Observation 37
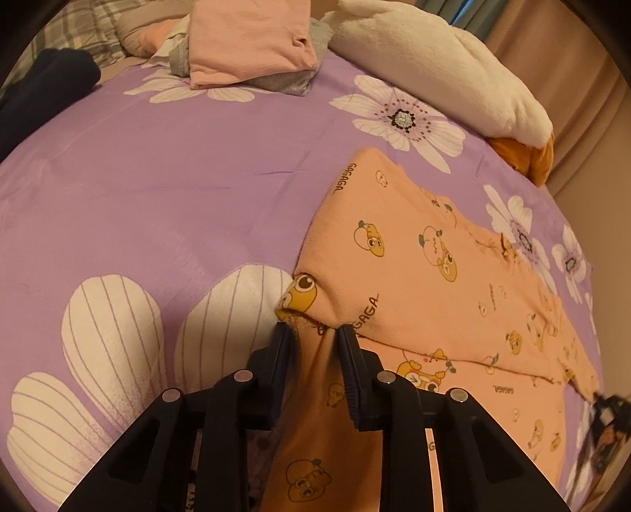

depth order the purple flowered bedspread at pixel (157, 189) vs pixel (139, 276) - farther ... the purple flowered bedspread at pixel (157, 189)
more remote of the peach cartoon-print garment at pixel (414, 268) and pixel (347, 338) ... the peach cartoon-print garment at pixel (414, 268)
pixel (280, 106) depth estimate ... 25.0 centimeters
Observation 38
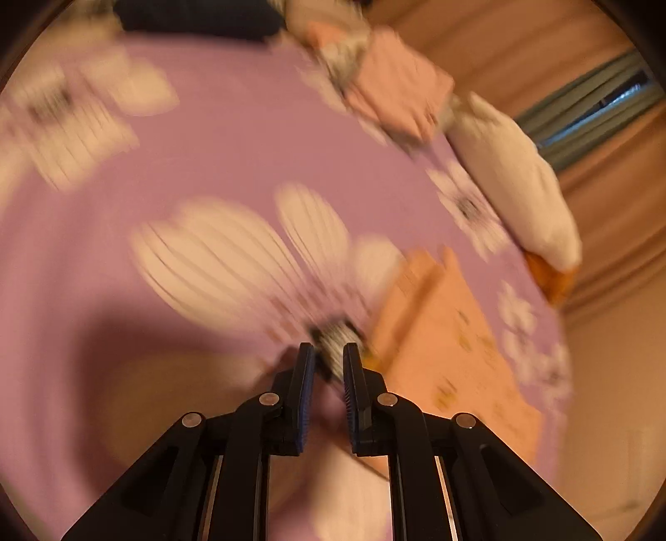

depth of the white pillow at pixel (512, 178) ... 42.0 centimeters
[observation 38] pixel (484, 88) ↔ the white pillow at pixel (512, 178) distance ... 87.5 centimeters
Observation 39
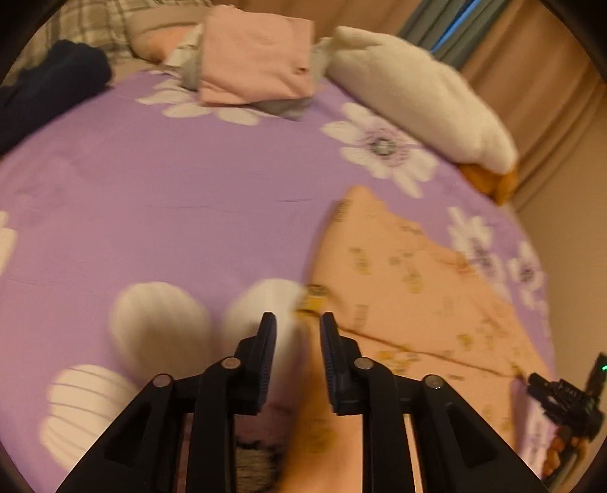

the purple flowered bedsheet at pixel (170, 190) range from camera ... 16.9 centimeters
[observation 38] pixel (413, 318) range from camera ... 20.2 centimeters
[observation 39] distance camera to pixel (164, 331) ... 11.4 centimeters
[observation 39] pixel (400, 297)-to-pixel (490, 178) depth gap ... 20.4 centimeters
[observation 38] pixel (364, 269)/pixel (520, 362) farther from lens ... pixel (520, 362)
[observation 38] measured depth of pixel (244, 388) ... 11.3 centimeters
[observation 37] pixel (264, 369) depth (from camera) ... 8.1 centimeters
